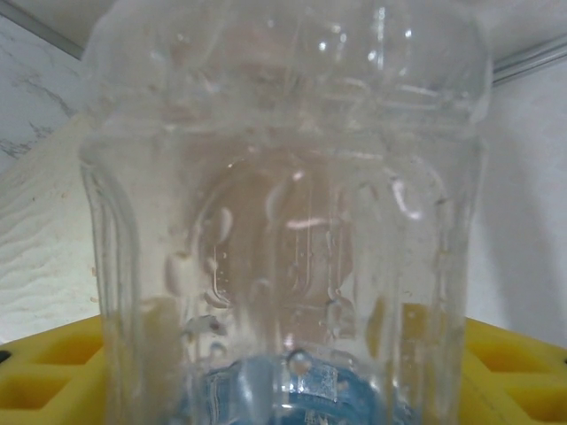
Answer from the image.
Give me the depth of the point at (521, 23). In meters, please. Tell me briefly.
Approximately 0.581 m.

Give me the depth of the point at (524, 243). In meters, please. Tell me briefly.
Approximately 0.619 m.

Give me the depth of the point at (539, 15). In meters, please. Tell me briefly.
Approximately 0.570 m.

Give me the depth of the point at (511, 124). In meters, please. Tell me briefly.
Approximately 0.667 m.

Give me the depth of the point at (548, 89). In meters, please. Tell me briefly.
Approximately 0.648 m.

